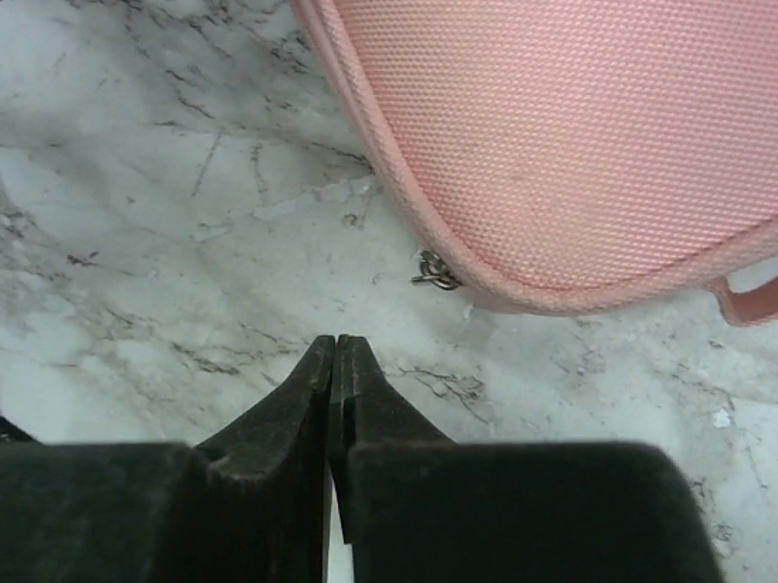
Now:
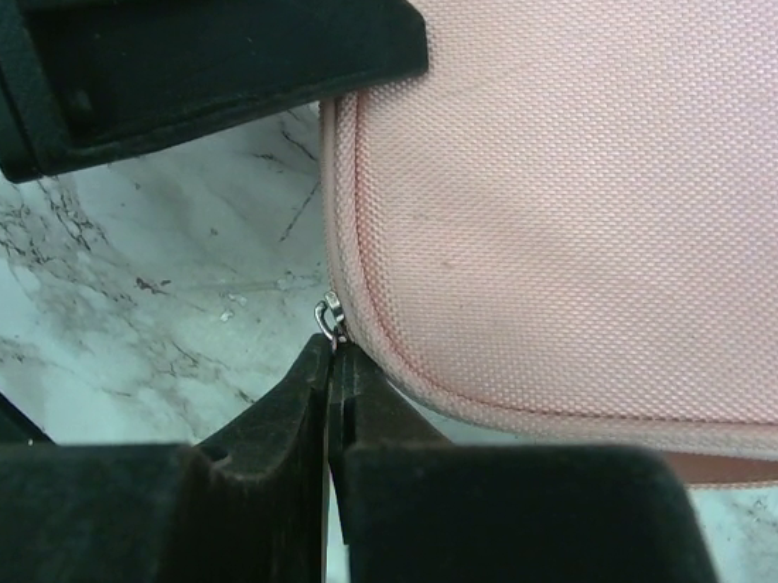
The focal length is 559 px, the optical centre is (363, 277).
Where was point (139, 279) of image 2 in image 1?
[69, 256]
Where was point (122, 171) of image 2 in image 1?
[42, 162]
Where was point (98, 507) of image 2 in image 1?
on the gripper
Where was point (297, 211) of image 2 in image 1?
[203, 167]
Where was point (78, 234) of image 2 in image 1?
[10, 225]
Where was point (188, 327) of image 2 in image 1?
[119, 292]
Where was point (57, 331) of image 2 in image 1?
[2, 318]
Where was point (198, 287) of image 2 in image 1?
[123, 254]
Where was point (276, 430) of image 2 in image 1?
on the gripper
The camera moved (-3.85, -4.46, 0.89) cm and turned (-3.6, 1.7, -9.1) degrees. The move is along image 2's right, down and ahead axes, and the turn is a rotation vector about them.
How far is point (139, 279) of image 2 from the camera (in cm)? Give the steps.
Match in image 1: (69, 256)
Lens distortion: small
Corrected for the turn = (69, 256) rotated by (3.6, -1.7, 9.1) degrees = (55, 171)
Parallax in y = 171 - 279 = -108 px
Pixels from centre = 171 - 277 = -106 px
Depth = (focal length * move down - pixels from centre * move ahead) / parallax = (559 * (-4.46) - (-106) * 0.89) / (-108) = (-2493.14 - (-94.34)) / (-108) = -2398.8 / (-108) = 22.2 cm
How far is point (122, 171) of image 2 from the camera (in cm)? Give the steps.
Match in image 1: (42, 162)
Lens distortion: small
Corrected for the turn = (42, 162) rotated by (3.6, -1.7, 9.1) degrees = (40, 70)
Parallax in y = 70 - 171 = -101 px
Pixels from centre = 70 - 277 = -207 px
Depth = (focal length * move down - pixels from centre * move ahead) / parallax = (559 * (-4.46) - (-207) * 0.89) / (-101) = (-2493.14 - (-184.23)) / (-101) = -2308.91 / (-101) = 22.9 cm
